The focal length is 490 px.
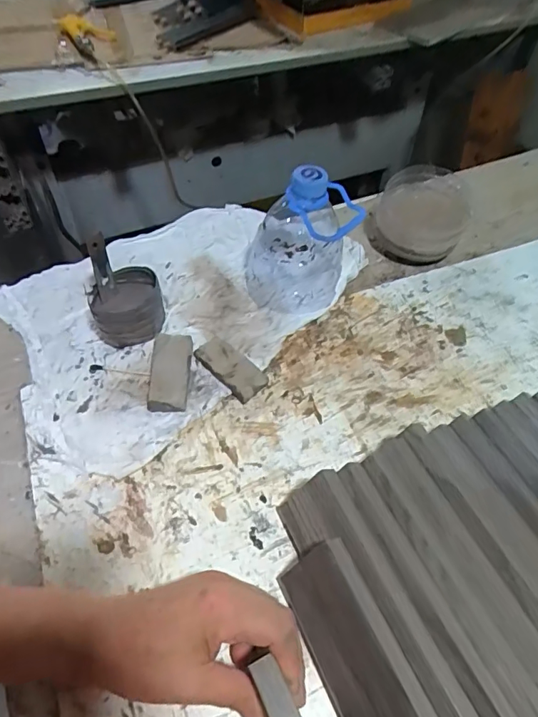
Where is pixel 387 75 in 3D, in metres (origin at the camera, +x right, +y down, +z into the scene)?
(0.278, -0.662, 1.150)

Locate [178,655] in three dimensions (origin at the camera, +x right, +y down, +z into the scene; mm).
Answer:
(-49, 162, 268)

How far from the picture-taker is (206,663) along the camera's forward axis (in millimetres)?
273

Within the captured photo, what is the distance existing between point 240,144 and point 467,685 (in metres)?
1.490

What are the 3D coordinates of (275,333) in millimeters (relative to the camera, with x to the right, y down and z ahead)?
(6, -25, 479)

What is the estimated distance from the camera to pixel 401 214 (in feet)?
1.867

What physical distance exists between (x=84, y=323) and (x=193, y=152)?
1115 mm

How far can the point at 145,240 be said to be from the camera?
1.890ft

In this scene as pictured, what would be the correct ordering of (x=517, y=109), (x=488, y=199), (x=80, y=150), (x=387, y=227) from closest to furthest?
(x=387, y=227)
(x=488, y=199)
(x=517, y=109)
(x=80, y=150)

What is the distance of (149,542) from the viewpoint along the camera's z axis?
36.1 centimetres

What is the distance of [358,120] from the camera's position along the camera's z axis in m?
1.565

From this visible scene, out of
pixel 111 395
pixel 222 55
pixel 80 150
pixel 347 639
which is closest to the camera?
pixel 347 639

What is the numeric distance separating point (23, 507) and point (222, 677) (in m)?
0.202

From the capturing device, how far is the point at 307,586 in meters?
0.321

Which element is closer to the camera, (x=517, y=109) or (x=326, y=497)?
(x=326, y=497)

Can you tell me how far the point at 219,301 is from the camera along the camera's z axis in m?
0.499

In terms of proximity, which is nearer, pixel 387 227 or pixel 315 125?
pixel 387 227

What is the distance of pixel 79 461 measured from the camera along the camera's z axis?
1.304 feet

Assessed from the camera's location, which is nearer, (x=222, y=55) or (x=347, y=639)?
(x=347, y=639)

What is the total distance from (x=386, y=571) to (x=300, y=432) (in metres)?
0.139

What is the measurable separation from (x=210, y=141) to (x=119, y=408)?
1.262 m

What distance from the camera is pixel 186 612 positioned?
270 millimetres

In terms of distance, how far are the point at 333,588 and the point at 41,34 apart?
135.6 cm
